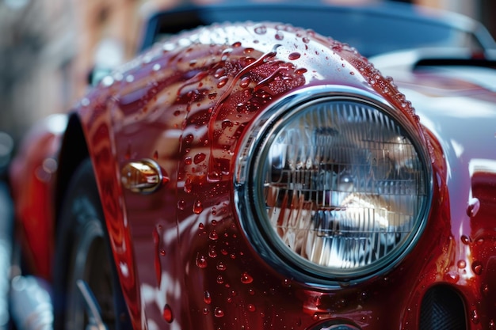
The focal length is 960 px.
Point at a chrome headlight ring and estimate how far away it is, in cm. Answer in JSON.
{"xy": [333, 186], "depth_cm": 93.9}
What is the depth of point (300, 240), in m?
0.932
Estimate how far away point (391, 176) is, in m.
0.949
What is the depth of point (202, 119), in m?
0.975
